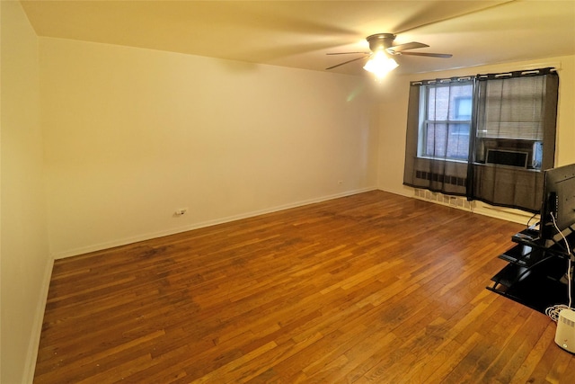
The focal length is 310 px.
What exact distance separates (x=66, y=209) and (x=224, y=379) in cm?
276

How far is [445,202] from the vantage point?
5477 millimetres

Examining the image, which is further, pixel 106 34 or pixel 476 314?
pixel 106 34

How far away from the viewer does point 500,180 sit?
15.3 feet

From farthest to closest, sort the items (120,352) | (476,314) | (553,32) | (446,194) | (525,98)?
(446,194)
(525,98)
(553,32)
(476,314)
(120,352)

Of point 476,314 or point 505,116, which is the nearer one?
point 476,314

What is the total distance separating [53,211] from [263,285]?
245 cm

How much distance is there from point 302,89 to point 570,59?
355 cm

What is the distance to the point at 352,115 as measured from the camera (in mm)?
5906

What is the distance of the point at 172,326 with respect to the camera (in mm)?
2324

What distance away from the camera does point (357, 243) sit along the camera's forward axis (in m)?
3.84

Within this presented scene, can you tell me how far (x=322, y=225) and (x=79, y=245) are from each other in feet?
10.0

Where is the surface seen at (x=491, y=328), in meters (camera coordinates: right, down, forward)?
(1.51, 1.01, 2.29)

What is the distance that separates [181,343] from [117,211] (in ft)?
7.26

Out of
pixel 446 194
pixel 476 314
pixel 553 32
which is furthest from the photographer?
pixel 446 194

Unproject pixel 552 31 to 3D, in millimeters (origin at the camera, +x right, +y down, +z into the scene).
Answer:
(2481, -1508, 2893)

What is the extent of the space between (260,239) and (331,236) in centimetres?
94

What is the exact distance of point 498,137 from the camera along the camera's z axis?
4.61 metres

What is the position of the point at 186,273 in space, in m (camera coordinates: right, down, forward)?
(-1.02, 0.83, 3.12)

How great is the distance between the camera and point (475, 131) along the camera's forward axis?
4805 millimetres

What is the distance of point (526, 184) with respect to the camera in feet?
14.4

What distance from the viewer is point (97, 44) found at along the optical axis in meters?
3.31

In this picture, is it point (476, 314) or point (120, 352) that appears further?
point (476, 314)
